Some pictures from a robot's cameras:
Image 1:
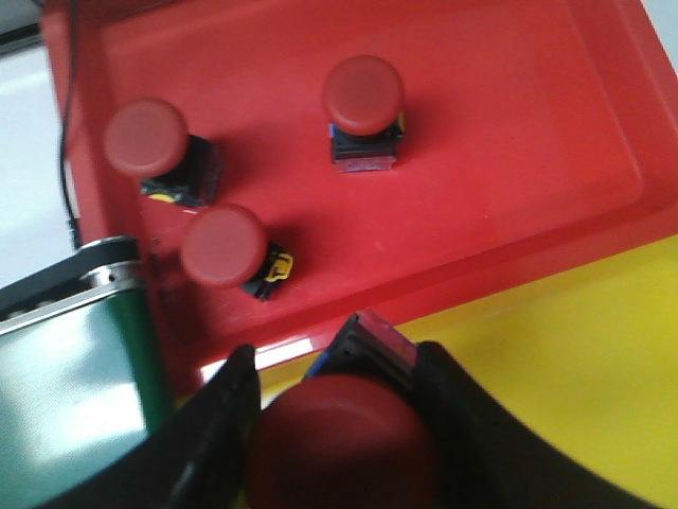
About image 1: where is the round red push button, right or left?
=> left
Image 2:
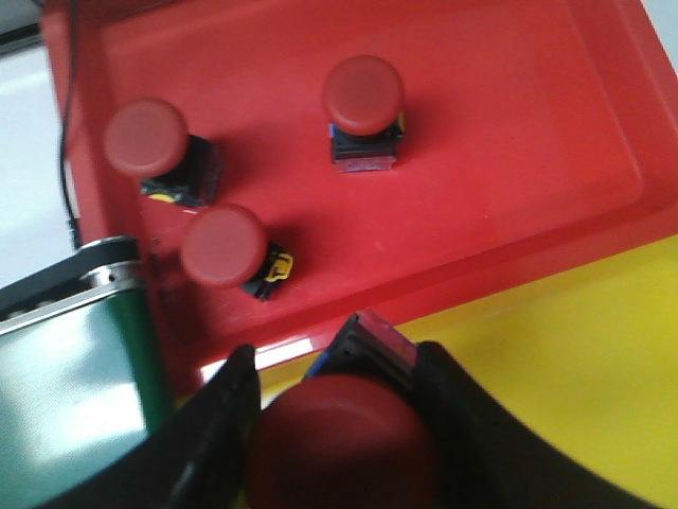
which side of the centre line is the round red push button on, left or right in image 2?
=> left
